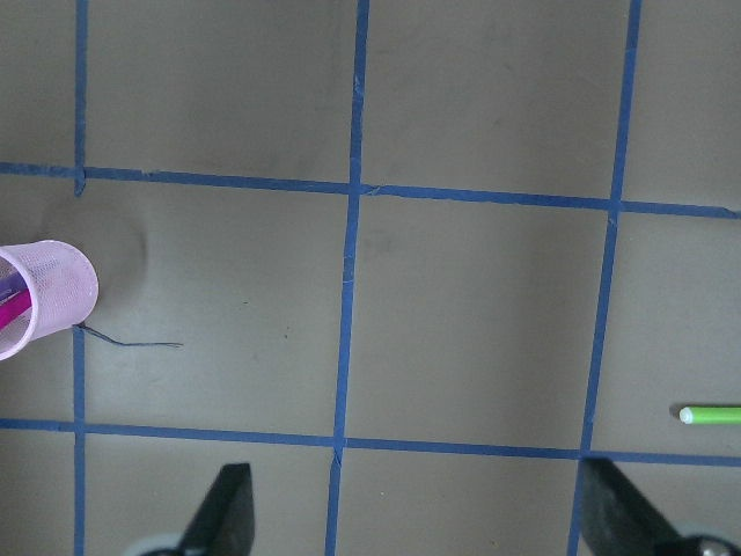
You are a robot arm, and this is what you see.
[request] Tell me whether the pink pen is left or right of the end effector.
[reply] left
